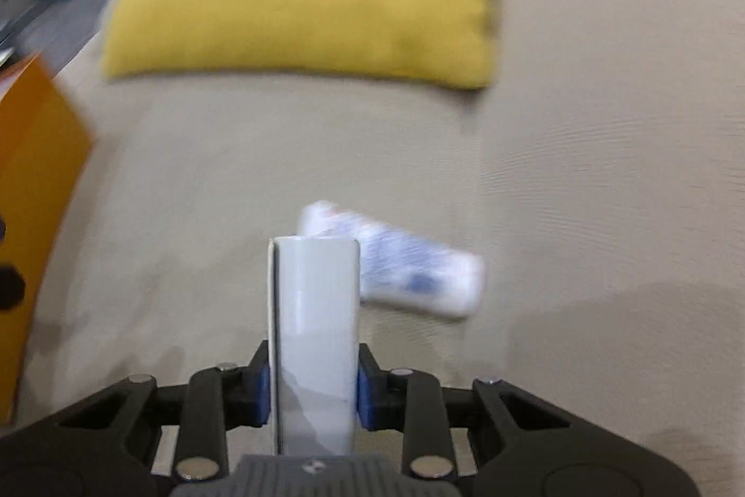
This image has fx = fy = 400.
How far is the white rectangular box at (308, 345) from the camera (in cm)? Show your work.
Real size ≈ 2.4 cm
Edges: (273, 345), (358, 345)
Size in pixels = 358 - 273 = 85 px
Distance = focal length * real size / size in pixels = 400 * 2.4 / 85 = 11.3 cm
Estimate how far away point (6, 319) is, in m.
0.23
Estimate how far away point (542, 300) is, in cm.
15.3
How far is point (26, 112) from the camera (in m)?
0.25
